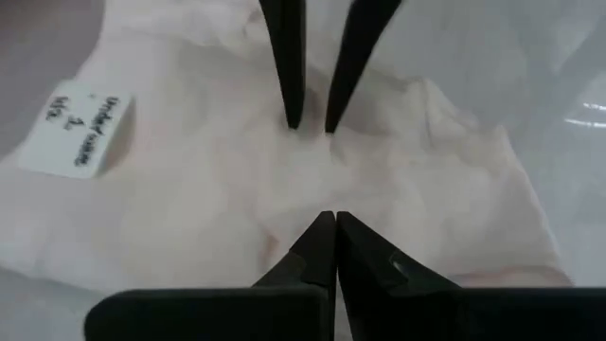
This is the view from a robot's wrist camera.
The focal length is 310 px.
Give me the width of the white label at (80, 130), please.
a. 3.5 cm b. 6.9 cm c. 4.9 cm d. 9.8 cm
a.
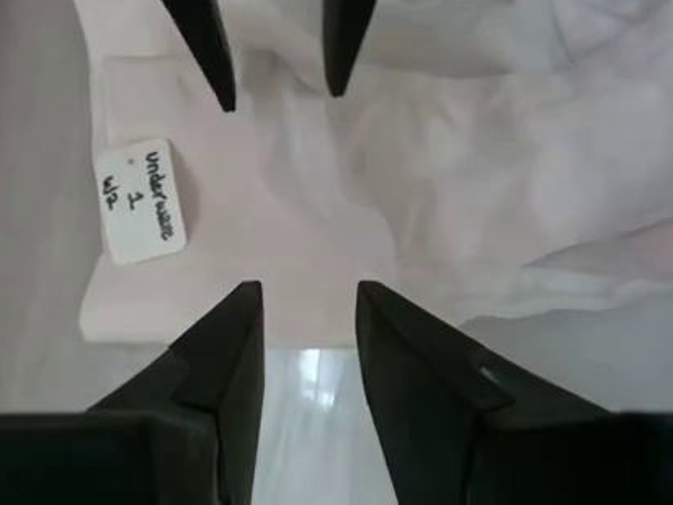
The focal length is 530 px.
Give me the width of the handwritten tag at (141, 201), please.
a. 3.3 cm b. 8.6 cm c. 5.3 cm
a.
